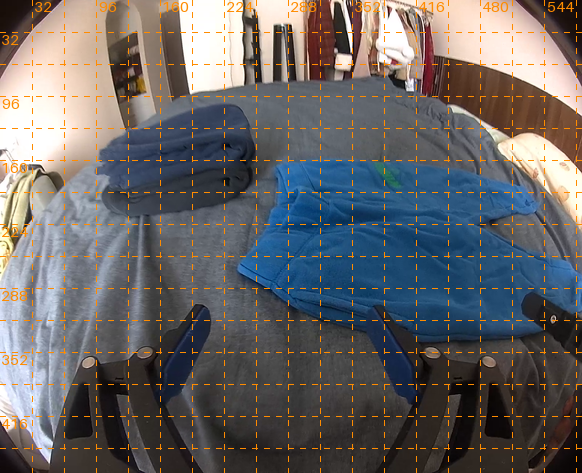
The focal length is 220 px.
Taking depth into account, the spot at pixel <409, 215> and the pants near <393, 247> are 6 cm apart.
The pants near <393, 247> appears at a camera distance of 19 cm.
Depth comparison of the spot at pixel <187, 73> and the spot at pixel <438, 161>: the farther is the spot at pixel <187, 73>.
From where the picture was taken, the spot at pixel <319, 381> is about 13 cm away.
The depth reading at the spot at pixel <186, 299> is 19 cm.
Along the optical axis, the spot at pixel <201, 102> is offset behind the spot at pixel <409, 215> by 64 cm.
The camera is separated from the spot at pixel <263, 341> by 16 cm.
